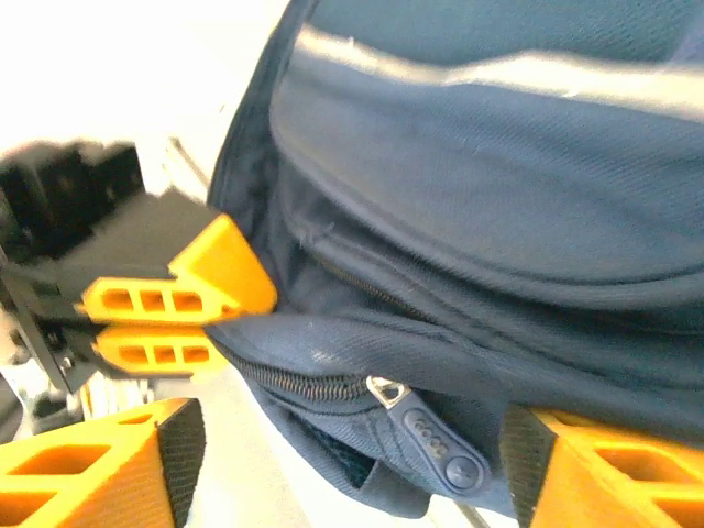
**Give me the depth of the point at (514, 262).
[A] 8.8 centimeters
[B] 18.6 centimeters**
A

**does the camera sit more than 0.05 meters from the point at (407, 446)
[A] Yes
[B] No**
A

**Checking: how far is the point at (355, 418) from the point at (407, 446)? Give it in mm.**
16 millimeters.

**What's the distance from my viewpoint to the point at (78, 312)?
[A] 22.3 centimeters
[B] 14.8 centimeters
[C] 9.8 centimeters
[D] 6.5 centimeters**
B

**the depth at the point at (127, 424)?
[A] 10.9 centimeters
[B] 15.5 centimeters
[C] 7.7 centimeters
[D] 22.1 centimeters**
C

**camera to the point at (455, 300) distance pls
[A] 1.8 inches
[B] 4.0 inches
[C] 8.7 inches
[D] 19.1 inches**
B

